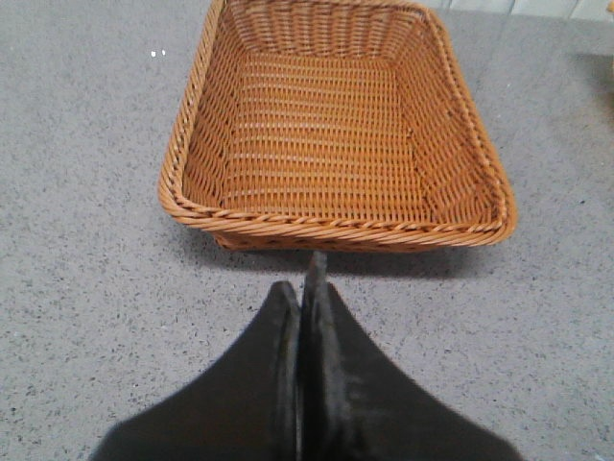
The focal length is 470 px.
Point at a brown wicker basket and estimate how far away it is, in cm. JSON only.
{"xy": [329, 132], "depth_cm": 44.6}
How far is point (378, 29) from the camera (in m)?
0.53
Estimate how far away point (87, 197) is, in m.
0.38
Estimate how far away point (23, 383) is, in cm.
28.1
